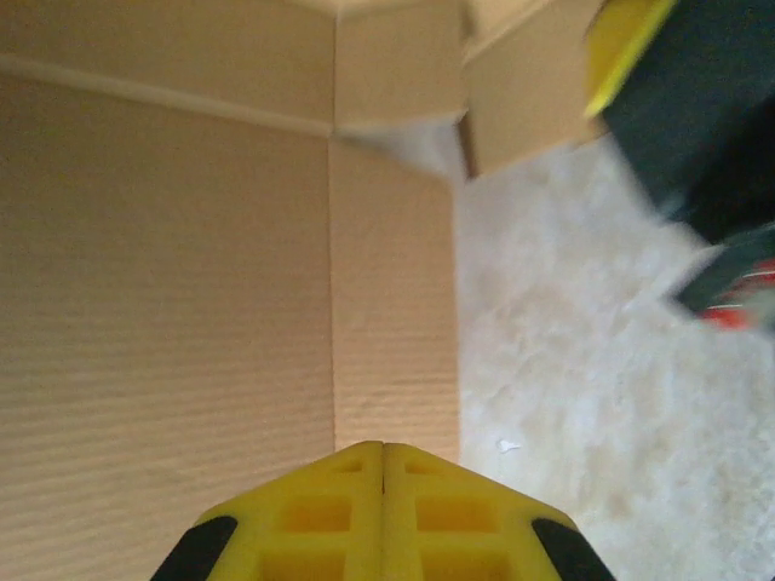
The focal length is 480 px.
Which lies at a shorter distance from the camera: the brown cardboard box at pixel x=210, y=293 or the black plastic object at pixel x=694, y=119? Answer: The black plastic object
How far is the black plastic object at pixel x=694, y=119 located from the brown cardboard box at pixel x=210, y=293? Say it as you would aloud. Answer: One hundred fifty millimetres
